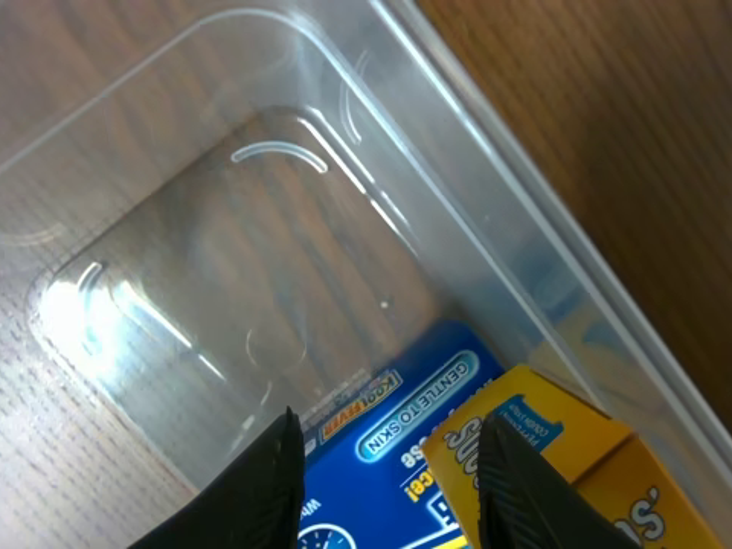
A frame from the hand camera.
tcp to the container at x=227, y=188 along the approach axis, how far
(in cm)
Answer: 8.8 centimetres in the pointing direction.
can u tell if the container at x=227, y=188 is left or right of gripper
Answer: Left for the container at x=227, y=188.
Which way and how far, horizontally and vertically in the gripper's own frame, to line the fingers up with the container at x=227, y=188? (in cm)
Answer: The gripper should go 5.4 centimetres left and 2.9 centimetres up.
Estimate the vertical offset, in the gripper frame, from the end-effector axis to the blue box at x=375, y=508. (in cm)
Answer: In the gripper's own frame, the vertical correction needed to align with the blue box at x=375, y=508 is 5.2 centimetres down.
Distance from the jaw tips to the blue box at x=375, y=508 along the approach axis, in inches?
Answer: 1.2 inches from the fingertips.
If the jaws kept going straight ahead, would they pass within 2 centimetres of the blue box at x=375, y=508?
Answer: no
